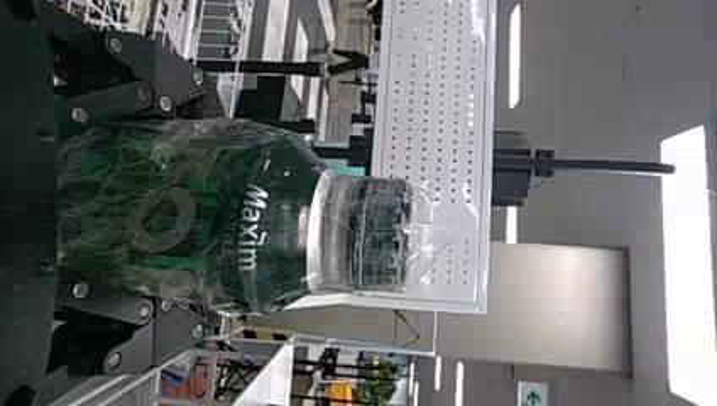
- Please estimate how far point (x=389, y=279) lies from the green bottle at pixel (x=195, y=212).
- 55 mm
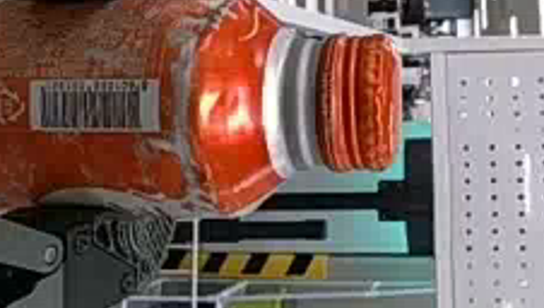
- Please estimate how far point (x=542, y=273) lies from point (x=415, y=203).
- 904 mm
